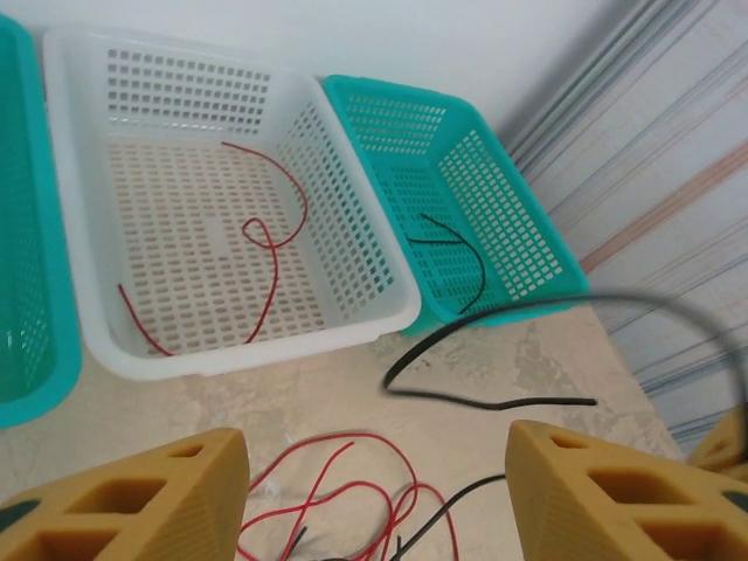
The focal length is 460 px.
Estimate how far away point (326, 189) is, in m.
0.500
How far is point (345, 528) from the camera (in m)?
0.379
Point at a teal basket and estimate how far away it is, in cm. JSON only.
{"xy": [40, 345], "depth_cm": 29.0}
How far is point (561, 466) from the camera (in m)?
0.071
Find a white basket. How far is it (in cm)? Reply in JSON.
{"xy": [159, 198], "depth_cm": 46.4}
